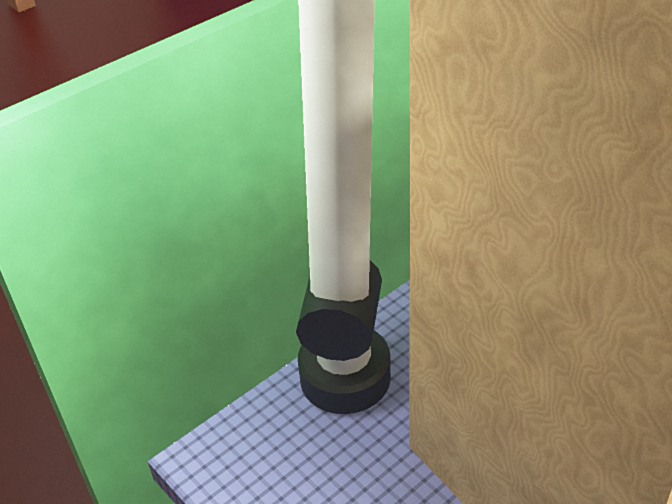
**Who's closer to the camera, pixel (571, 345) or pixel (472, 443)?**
pixel (571, 345)

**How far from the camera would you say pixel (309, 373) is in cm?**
74.7 cm

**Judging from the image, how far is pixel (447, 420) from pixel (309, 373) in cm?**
14.1 cm

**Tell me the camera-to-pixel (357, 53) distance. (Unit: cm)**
54.5 cm

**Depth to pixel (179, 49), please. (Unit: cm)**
76.7 cm

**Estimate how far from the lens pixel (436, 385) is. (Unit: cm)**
63.9 cm

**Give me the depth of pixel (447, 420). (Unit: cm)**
64.9 cm

